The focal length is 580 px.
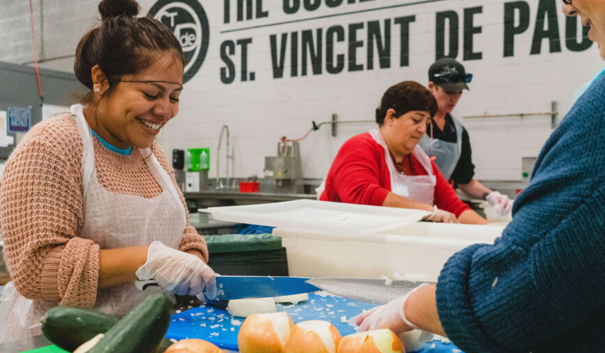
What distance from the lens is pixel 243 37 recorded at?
6151 mm

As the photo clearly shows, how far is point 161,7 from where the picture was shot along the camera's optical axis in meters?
6.61

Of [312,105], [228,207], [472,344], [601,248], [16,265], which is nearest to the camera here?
[601,248]

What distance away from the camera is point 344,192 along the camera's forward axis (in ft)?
9.39

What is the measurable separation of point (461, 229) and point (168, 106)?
3.71 feet

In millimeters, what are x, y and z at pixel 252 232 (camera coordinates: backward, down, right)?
(-3665, 358, -321)

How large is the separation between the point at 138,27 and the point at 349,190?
150cm

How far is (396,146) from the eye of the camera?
3.05 metres

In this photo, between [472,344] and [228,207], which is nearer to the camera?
[472,344]

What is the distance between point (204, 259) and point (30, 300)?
0.51 meters

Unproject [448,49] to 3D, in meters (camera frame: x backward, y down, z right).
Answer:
(-5.14, -1.11, 1.28)

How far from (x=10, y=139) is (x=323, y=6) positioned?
3172 mm

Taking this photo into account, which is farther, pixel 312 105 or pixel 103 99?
pixel 312 105

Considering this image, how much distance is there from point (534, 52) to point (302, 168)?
2346 millimetres

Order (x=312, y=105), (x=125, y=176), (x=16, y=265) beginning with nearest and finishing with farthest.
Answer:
(x=16, y=265) < (x=125, y=176) < (x=312, y=105)

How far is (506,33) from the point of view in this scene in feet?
16.1

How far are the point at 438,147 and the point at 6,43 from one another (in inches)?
251

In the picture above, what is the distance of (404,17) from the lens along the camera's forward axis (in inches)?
210

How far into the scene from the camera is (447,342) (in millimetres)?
1224

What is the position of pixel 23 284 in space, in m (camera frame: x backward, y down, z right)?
(-1.39, 0.27, -0.69)

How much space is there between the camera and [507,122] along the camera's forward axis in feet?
16.1

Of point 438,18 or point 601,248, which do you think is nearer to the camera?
point 601,248

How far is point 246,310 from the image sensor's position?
1450 millimetres
